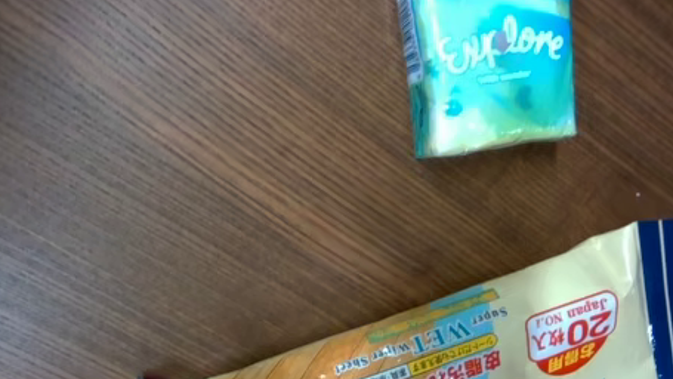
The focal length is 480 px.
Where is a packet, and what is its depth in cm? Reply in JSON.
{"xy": [487, 36], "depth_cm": 15.6}
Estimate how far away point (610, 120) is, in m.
0.19
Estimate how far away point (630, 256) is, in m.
0.19
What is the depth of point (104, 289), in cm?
19.3
